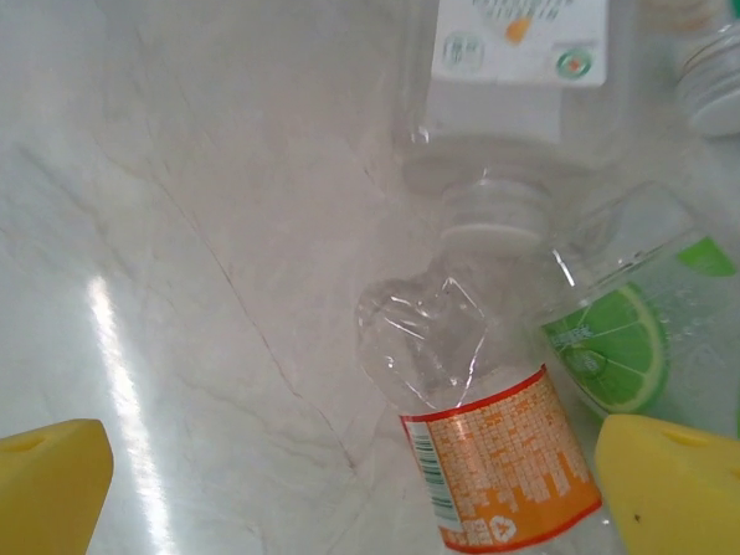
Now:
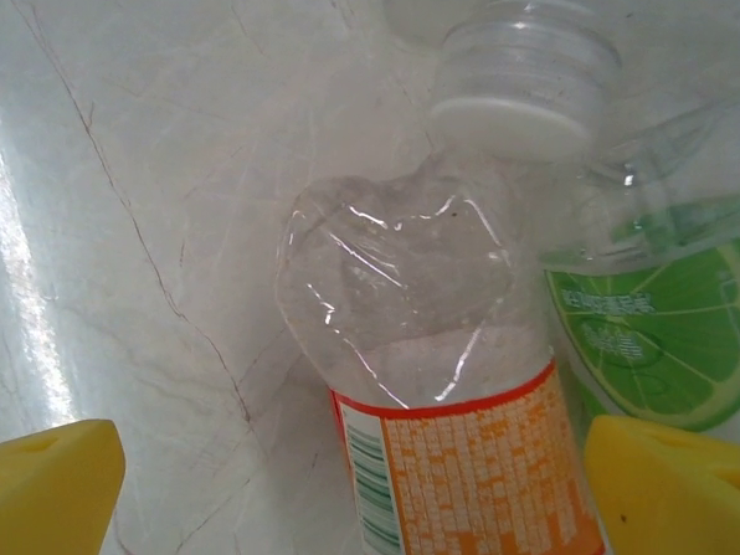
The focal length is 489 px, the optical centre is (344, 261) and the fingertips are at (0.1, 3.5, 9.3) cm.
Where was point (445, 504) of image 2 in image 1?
[472, 471]
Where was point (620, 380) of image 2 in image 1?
[595, 388]
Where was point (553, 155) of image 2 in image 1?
[518, 251]
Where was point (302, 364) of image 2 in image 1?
[385, 420]
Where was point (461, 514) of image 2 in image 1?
[483, 476]
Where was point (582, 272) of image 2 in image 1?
[552, 320]
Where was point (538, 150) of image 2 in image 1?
[510, 250]
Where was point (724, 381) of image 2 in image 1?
[648, 372]
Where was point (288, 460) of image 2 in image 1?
[385, 495]
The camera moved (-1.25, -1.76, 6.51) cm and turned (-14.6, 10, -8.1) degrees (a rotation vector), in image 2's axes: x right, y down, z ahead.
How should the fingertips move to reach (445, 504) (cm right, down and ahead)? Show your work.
Same point in image 1: (472, 471)
Lens distortion: small
With the camera's turn undone = (472, 471) rotated by (14.6, -10, 8.1) degrees = (359, 341)
Disparity in y = 341 − 504 = -163 px
Pixels from centre = 341 − 261 = 80 px
Depth = (focal length × move down − pixels from centre × move ahead) / disparity = (489 × (-1.76) − 80 × 6.51) / (-163) = (-860.64 − 520.8) / (-163) = -1381.44 / (-163) = 8.5 cm
Right of the camera = (x − centre x) × depth / focal length = (445 − 344) × 8.5 / 489 = 1.8 cm
Down from the camera = (y − centre y) × depth / focal length = (504 − 261) × 8.5 / 489 = 4.2 cm
Offset = (right, down, depth) − fingertips = (1.8, 4.2, 8.5) − (0.1, 3.5, 9.3) = (1.7, 0.7, -0.8) cm
If I closed now, would that point be between the fingertips? yes
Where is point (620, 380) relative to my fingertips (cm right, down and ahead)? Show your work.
Same point in image 1: (595, 388)
Lens distortion: small
With the camera's turn undone = (595, 388) rotated by (14.6, -10, 8.1) degrees = (478, 281)
Disparity in x = 478 − 620 = -142 px
Pixels from centre = 478 − 344 = 134 px
Depth = (focal length × move right − pixels from centre × move ahead) / disparity = (489 × (-1.25) − 134 × 6.51) / (-142) = (-611.25 − 872.34) / (-142) = -1483.59 / (-142) = 10.4 cm
Right of the camera = (x − centre x) × depth / focal length = (620 − 344) × 10.4 / 489 = 5.9 cm
Down from the camera = (y − centre y) × depth / focal length = (380 − 261) × 10.4 / 489 = 2.5 cm
Offset = (right, down, depth) − fingertips = (5.9, 2.5, 10.4) − (0.1, 3.5, 9.3) = (5.8, -1.0, 1.1) cm
If I closed now, would that point be between the fingertips? no
